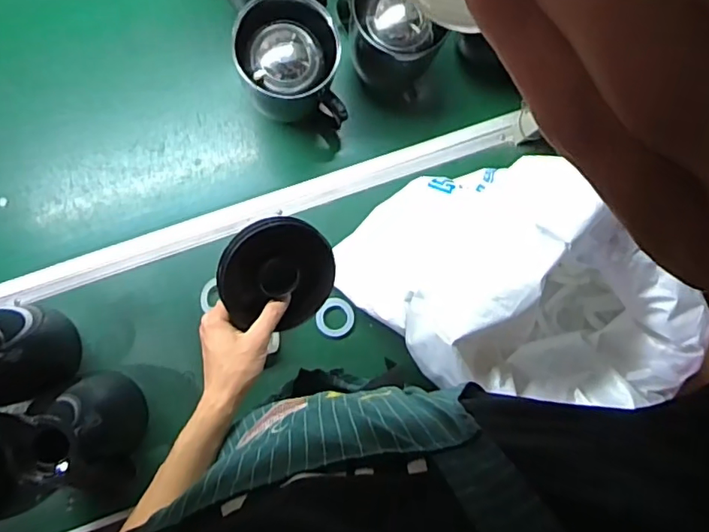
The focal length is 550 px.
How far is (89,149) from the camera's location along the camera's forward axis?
2.669ft

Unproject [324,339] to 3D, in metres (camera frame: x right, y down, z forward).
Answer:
(-0.044, 0.109, 0.824)

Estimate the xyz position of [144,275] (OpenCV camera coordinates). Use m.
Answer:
(-0.302, 0.014, 0.794)

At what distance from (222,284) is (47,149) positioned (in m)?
0.463

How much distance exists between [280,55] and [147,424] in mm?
529

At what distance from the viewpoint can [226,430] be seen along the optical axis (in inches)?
21.08

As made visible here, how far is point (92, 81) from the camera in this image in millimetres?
818

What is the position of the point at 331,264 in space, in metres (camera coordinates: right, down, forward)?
(-0.024, -0.001, 0.589)

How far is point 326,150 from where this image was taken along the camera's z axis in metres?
0.852

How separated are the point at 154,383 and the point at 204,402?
0.305 m

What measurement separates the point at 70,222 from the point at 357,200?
418mm

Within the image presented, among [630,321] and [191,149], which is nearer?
[630,321]

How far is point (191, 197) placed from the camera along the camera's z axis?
2.696 feet

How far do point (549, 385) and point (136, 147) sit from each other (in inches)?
26.09

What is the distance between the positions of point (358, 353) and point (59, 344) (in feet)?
1.362

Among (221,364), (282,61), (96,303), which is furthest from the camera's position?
(96,303)

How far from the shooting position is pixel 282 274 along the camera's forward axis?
22.59 inches

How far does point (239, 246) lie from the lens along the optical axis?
545 mm

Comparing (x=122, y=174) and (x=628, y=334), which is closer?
(x=628, y=334)

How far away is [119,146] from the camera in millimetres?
815

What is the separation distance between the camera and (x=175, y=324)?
806 millimetres

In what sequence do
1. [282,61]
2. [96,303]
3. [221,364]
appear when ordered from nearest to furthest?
[221,364] → [282,61] → [96,303]
